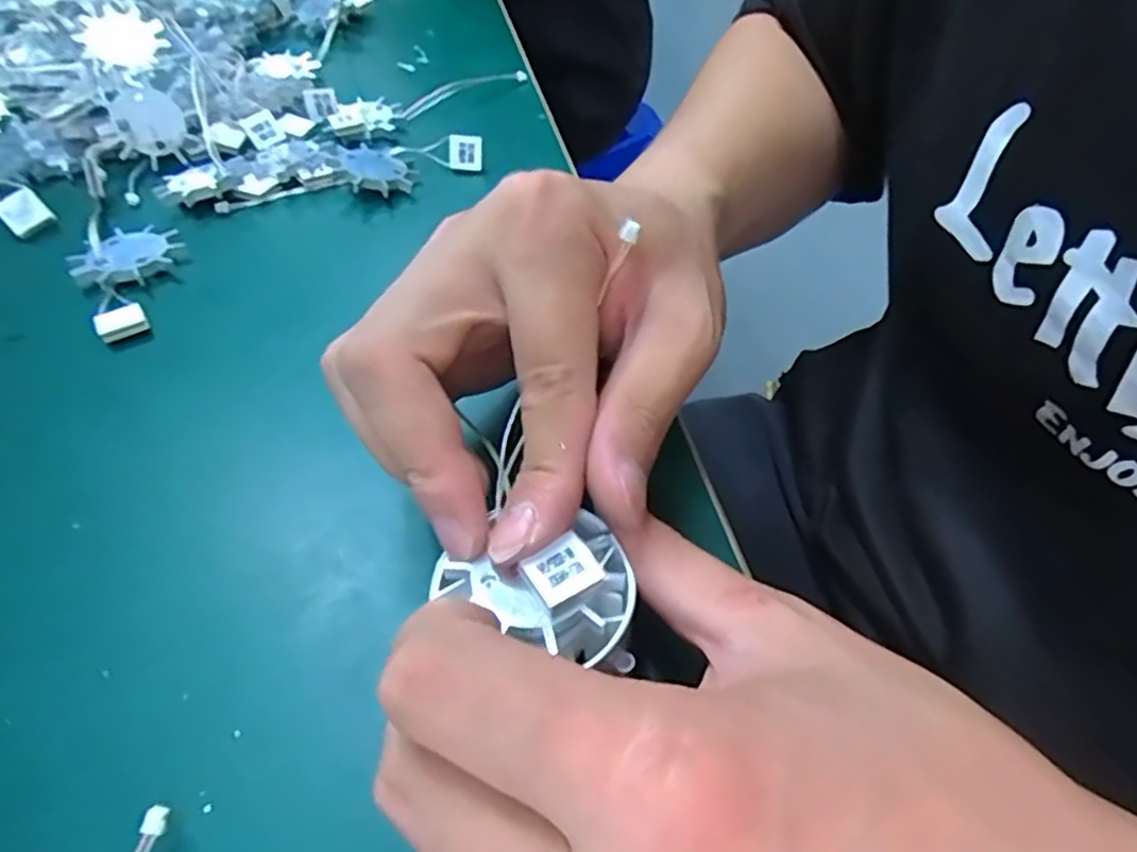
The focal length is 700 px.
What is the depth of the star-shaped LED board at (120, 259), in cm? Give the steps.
Edges: (69, 266), (184, 248)
Actual span ≈ 4.8 cm
Apparent span = √((184 - 69)² + (266 - 248)²) = 116 px
Depth = focal length · actual span / apparent span = 700 · 4.8 / 116 = 29.0 cm
